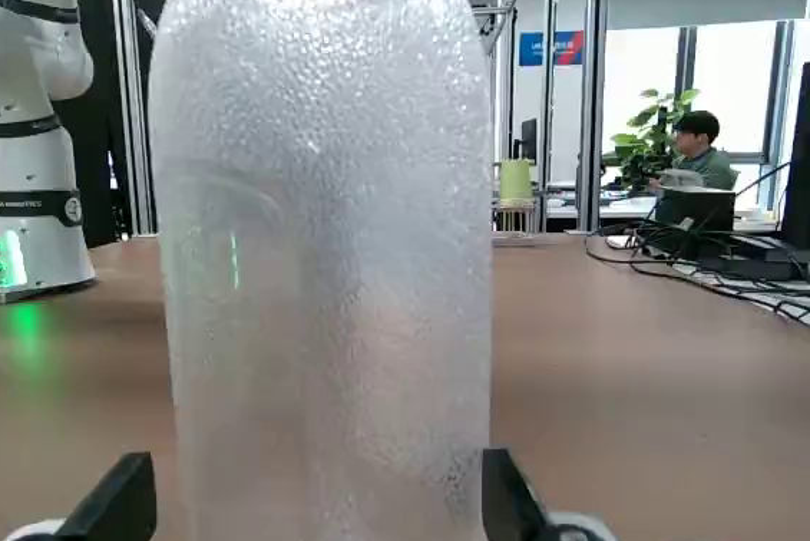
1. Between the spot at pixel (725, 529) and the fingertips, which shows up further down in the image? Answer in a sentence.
In the image, the spot at pixel (725, 529) appears further down.
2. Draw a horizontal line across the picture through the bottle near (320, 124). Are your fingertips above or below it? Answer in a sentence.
In the picture, the fingertips are below the bottle near (320, 124).
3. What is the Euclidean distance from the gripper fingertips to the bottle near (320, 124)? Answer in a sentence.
The bottle near (320, 124) is located 9 centimeters from the end effector's fingertips.
